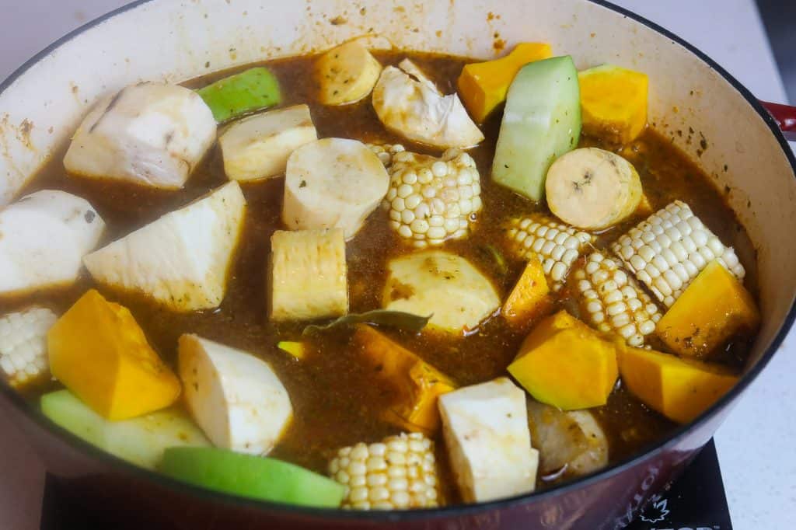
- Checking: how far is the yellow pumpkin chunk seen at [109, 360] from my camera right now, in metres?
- 0.466 metres from the camera.
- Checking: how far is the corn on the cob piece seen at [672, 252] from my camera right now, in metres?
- 0.527 metres from the camera.
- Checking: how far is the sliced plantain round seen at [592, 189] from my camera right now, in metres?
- 0.554 metres from the camera.
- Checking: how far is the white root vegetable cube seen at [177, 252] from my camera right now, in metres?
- 0.513 metres from the camera.
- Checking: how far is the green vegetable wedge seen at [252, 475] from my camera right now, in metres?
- 0.439 metres from the camera.
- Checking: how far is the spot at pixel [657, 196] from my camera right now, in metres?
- 0.578 metres from the camera.
